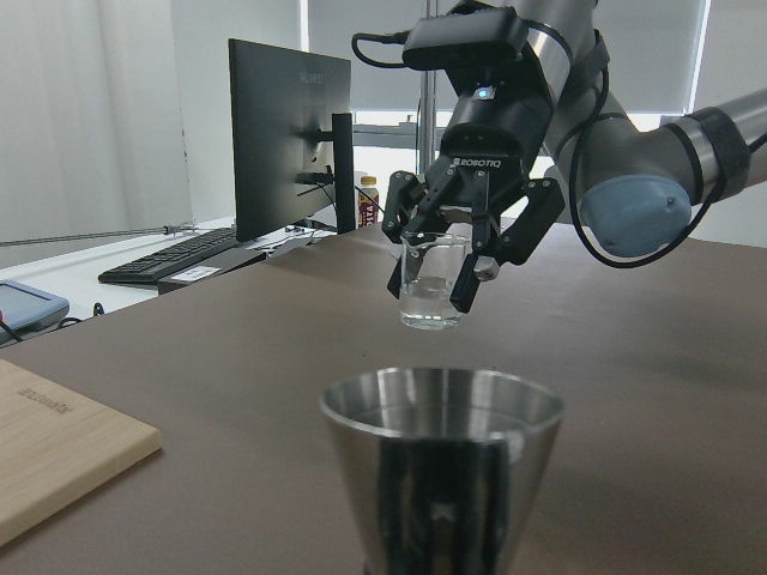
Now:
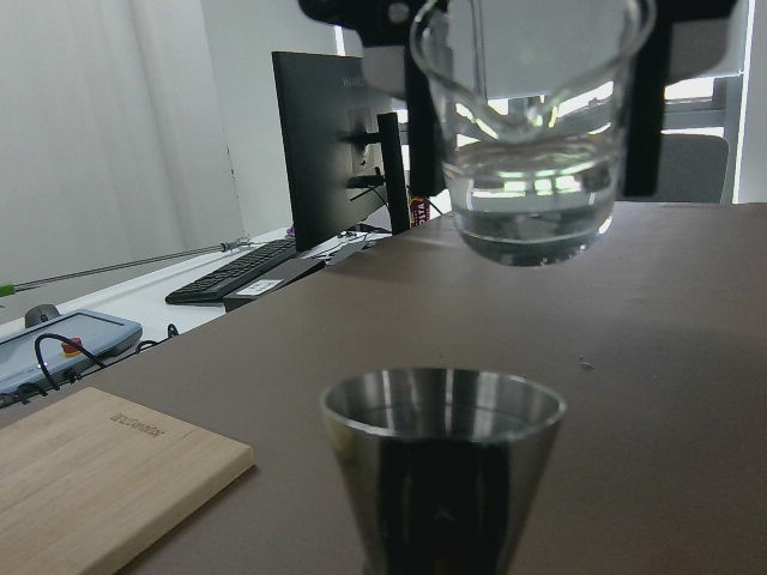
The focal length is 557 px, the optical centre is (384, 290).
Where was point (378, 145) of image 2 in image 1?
[330, 144]
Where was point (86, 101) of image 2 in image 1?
[37, 65]
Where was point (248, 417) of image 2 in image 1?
[162, 401]
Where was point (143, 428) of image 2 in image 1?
[50, 404]
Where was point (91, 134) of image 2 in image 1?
[39, 100]
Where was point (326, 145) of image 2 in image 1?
[277, 138]
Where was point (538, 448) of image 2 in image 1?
on the gripper
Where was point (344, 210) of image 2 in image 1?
[291, 204]
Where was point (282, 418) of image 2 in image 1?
[196, 404]
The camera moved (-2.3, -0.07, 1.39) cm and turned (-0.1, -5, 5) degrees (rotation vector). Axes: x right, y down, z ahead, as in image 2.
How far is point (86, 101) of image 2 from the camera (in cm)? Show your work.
Same point in image 1: (37, 65)
Lens distortion: small
With the camera's turn undone = (37, 65) rotated by (0.1, 5, -5) degrees = (84, 103)
Disparity in x = 84 - 86 = -2 px, too small to triangulate
Estimated depth ≈ 254.2 cm
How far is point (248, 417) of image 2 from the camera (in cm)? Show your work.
Same point in image 1: (162, 401)
Lens distortion: small
With the camera's turn undone = (162, 401) rotated by (0.1, 5, -5) degrees = (227, 413)
Disparity in x = 227 - 248 = -21 px
Pixels from centre = 227 - 384 = -157 px
Depth = (focal length · move right - pixels from centre · move ahead) / disparity = (557 · (-2.3) - (-157) · 1.39) / (-21) = (-1281.1 - (-218.23)) / (-21) = -1062.87 / (-21) = 50.6 cm
